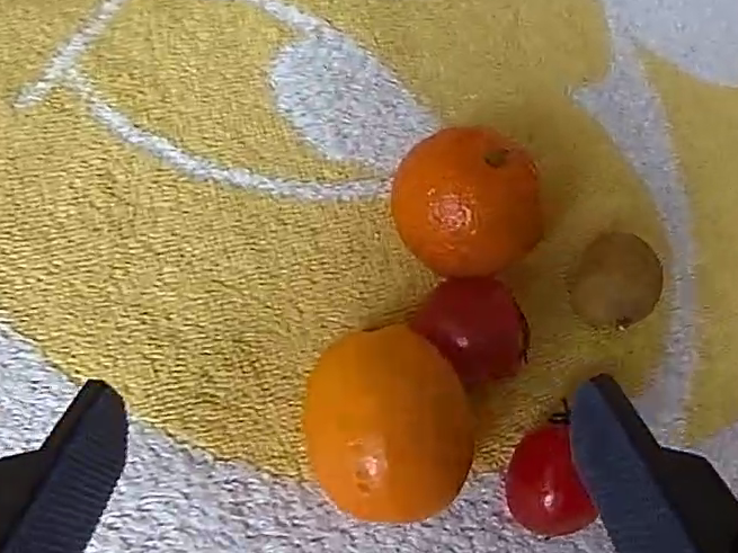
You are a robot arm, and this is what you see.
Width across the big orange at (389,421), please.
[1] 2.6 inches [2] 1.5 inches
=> 2
